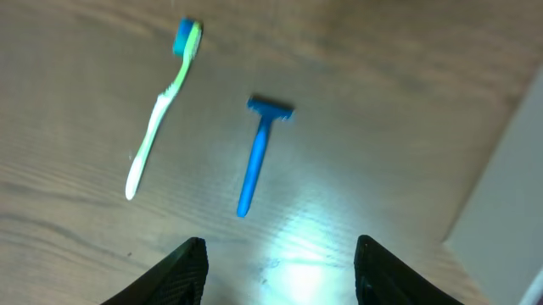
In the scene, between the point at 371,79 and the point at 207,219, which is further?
the point at 207,219

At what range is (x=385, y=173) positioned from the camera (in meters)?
0.247

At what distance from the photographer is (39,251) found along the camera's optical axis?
33.4cm

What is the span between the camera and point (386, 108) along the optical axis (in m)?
0.233

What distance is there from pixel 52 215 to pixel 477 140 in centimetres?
44.4

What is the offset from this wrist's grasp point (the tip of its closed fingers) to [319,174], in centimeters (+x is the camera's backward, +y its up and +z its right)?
(-16.1, 1.3, 4.4)

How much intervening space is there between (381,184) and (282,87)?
0.125m

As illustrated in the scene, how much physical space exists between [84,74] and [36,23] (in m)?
0.062

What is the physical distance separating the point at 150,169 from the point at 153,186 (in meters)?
0.019

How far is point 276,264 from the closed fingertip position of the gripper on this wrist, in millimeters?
211

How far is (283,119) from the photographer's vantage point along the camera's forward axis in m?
0.246

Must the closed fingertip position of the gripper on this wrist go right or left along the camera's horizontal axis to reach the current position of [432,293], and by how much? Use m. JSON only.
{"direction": "right", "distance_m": 0.034}

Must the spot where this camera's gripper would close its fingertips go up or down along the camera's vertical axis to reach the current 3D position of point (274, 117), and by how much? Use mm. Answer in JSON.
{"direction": "up", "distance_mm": 65}

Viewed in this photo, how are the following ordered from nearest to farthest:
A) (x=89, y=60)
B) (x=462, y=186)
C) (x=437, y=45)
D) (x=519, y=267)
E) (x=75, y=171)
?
1. (x=519, y=267)
2. (x=437, y=45)
3. (x=462, y=186)
4. (x=89, y=60)
5. (x=75, y=171)

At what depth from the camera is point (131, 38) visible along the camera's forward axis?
0.250 metres

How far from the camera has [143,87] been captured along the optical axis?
0.852ft

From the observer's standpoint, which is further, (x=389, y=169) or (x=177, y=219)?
(x=177, y=219)

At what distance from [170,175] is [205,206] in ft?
0.154

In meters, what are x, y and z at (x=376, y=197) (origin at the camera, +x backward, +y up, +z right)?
(-0.254, -0.041, 0.095)

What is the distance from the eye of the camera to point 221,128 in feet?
0.849

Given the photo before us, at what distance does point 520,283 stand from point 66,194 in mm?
409

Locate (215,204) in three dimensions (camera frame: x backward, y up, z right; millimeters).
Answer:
(-281, -53, -59)

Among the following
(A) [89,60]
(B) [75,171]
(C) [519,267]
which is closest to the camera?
(C) [519,267]

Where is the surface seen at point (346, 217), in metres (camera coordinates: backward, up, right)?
(-0.263, -0.062, 0.070)

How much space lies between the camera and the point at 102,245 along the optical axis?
1.039 feet

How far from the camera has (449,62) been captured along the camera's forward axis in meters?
0.217
